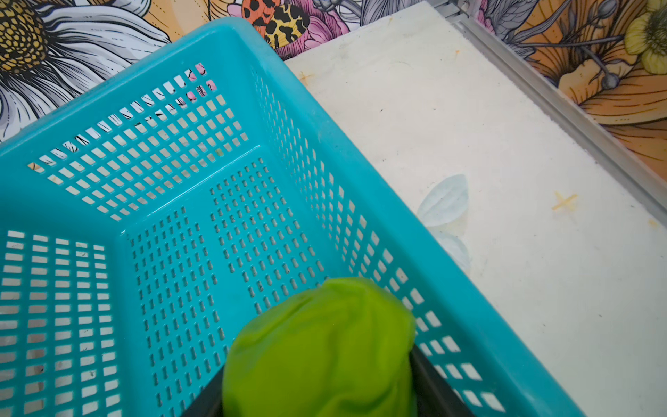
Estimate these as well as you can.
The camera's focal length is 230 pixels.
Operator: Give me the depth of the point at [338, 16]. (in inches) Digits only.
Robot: 13.4
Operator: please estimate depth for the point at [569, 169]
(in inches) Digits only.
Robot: 8.0
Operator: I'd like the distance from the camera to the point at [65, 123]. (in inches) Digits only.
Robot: 7.0
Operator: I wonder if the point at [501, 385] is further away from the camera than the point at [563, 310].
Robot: no
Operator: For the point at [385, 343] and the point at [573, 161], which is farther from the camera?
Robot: point at [573, 161]
